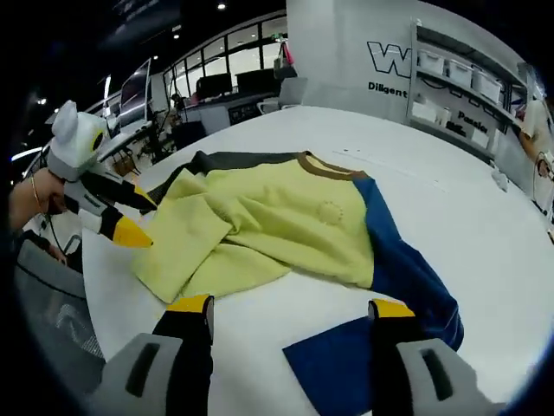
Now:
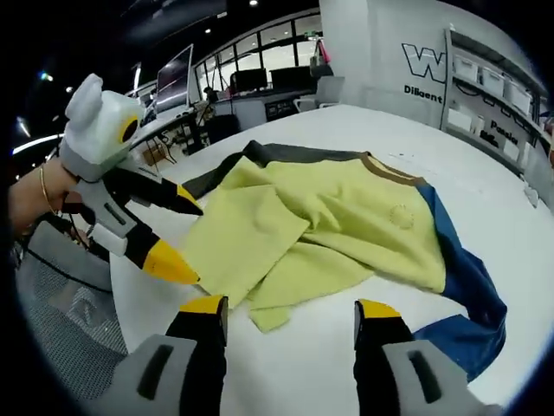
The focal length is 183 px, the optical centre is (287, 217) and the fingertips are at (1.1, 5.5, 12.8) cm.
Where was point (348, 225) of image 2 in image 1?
[269, 225]
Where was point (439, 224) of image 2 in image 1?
[371, 217]
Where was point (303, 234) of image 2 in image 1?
[226, 236]
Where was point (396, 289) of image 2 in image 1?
[316, 285]
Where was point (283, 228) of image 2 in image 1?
[208, 231]
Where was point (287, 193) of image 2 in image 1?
[215, 200]
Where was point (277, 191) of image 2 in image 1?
[206, 199]
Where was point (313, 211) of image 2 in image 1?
[234, 214]
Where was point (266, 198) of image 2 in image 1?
[198, 205]
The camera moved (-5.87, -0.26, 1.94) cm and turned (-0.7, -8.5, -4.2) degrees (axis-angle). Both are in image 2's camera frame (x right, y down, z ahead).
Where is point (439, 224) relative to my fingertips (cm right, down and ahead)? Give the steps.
In image 1: (371, 217)
Lens distortion: too large to triangulate
Depth by eye ≈ 18.1 cm
Right of the camera ≈ 20.1 cm
Down from the camera ≈ 0.8 cm
From the fingertips = (right, down, depth) - fingertips = (20.1, 0.8, 18.1) - (1.1, 5.5, 12.8) = (19.0, -4.7, 5.3) cm
Between the fingers? no
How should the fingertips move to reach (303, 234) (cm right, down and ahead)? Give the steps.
In image 1: (226, 236)
Lens distortion: small
Without the rotation = (226, 236) rotated by (0.7, 8.5, 4.2) degrees = (254, 230)
Disparity in x = 254 - 303 = -49 px
Pixels from centre = 254 - 287 = -33 px
Depth = (focal length * move right - pixels from centre * move ahead) / disparity = (183 * (-5.87) - (-33) * 1.94) / (-49) = (-1074.21 - (-64.02)) / (-49) = -1010.19 / (-49) = 20.6 cm
Right of the camera = (x - centre x) * depth / focal length = (303 - 287) * 20.6 / 183 = 1.8 cm
Down from the camera = (y - centre y) * depth / focal length = (234 - 217) * 20.6 / 183 = 1.9 cm
From the fingertips = (right, down, depth) - fingertips = (1.8, 1.9, 20.6) - (1.1, 5.5, 12.8) = (0.7, -3.6, 7.8) cm
Between the fingers? no
